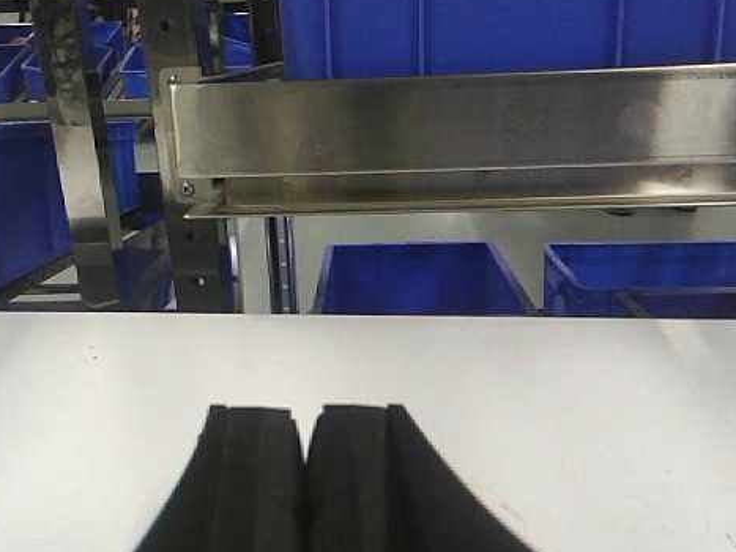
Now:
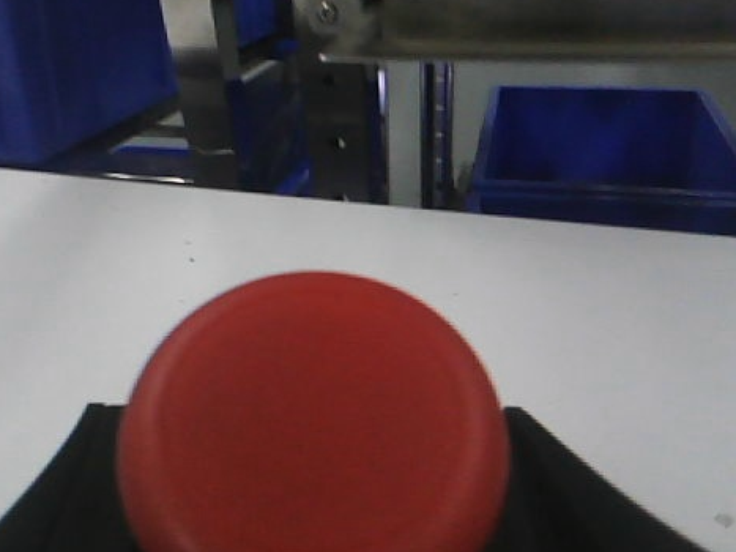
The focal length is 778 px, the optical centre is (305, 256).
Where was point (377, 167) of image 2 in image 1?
[231, 301]
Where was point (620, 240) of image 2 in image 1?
[388, 324]
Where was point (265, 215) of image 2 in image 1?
[149, 328]
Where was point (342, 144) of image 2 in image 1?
[202, 282]
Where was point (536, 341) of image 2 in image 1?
[334, 385]
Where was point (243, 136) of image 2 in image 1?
[125, 281]
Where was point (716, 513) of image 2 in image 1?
hidden
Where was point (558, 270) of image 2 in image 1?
[349, 344]
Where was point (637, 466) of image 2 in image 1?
hidden
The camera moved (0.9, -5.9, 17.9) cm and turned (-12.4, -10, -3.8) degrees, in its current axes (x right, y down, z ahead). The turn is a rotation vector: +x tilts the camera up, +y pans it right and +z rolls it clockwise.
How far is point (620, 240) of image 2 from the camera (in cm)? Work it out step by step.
Match in image 1: (388, 324)
Lens distortion: small
With the camera's turn undone = (388, 324) rotated by (12.4, 10, 3.8) degrees = (531, 164)
Shift in x = 531 − 620 = -89 px
Pixels from centre = 531 − 305 = 226 px
Depth = (focal length × move right − pixels from centre × move ahead) / shift = (778 × 0.9 − 226 × 17.9) / (-89) = (700.2 − 4045.4) / (-89) = -3345.2 / (-89) = 37.6 cm
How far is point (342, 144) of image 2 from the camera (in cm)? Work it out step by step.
Match in image 1: (202, 282)
Lens distortion: small
With the camera's turn undone = (202, 282) rotated by (12.4, 10, 3.8) degrees = (342, 110)
Shift in y = 110 − 144 = -34 px
Pixels from centre = 110 − 256 = -146 px
Depth = (focal length × move down − pixels from centre × move ahead) / shift = (778 × (-5.9) − (-146) × 17.9) / (-34) = (-4590.2 − (-2613.4)) / (-34) = -1976.8 / (-34) = 58.1 cm
